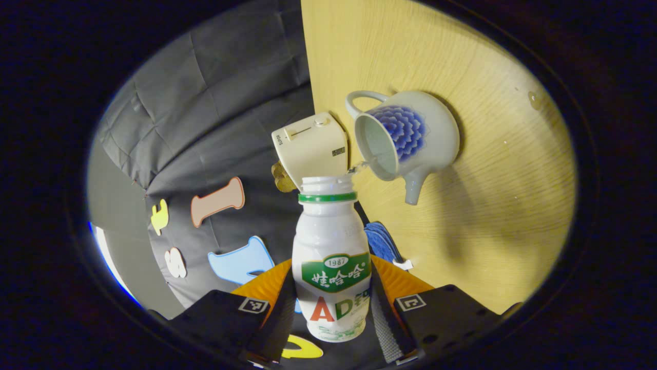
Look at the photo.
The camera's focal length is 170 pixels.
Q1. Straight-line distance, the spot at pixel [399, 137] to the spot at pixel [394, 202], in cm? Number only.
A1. 22.6

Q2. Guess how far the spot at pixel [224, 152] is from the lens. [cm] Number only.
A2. 52.6

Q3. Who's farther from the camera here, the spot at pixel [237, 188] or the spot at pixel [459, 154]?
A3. spot at pixel [237, 188]

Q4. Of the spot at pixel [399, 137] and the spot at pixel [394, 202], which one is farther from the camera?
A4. spot at pixel [394, 202]

